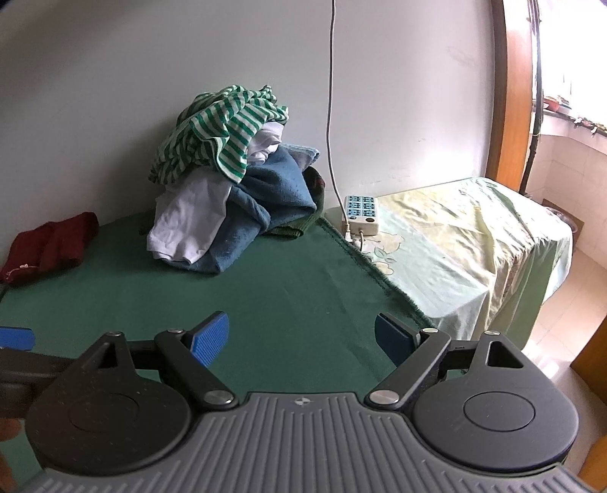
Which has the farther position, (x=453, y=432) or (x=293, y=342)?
(x=293, y=342)

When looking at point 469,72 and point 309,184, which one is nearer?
point 309,184

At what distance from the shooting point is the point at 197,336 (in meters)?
0.097

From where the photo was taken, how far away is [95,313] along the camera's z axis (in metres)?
0.325

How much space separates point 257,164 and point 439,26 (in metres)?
0.809

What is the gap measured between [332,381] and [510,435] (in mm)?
227

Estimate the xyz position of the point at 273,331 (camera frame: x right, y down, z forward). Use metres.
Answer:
(-0.037, 0.092, 0.303)

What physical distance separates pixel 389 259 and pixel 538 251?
1.642 feet

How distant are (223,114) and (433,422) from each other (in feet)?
1.553

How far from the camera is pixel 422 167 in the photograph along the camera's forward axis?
35.02 inches

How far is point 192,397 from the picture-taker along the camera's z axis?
5.9 cm

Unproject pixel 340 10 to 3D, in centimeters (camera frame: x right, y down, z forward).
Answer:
(8.7, -62.5, 53.8)

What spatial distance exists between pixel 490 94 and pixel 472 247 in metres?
0.759

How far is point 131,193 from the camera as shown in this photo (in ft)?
1.935

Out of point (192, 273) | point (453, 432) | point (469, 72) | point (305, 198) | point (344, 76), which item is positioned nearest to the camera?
point (453, 432)

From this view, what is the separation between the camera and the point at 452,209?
0.769m

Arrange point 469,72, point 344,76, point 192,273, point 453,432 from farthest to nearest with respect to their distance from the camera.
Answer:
point 469,72 > point 344,76 > point 192,273 > point 453,432

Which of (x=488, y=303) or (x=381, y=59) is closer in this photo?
(x=488, y=303)

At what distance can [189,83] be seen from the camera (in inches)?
20.58

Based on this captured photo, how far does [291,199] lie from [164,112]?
384mm

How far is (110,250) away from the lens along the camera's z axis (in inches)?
18.64

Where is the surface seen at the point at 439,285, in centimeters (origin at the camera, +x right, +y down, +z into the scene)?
(26.4, 7.4, 51.8)

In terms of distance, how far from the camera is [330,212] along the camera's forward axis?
2.469ft
